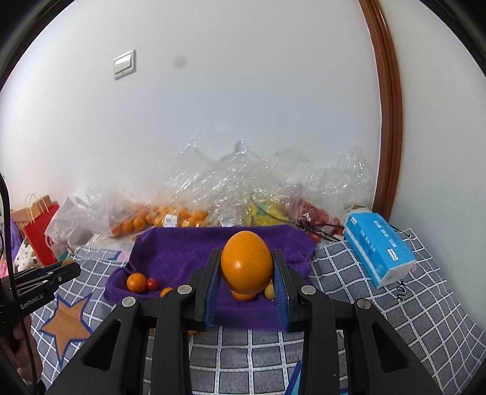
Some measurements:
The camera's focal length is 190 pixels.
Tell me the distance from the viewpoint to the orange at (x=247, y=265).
97 millimeters.
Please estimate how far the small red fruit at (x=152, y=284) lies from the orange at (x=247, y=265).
276 millimeters.
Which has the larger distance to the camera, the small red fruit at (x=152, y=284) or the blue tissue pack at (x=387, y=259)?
The small red fruit.
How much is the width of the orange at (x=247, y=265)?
30 millimeters.
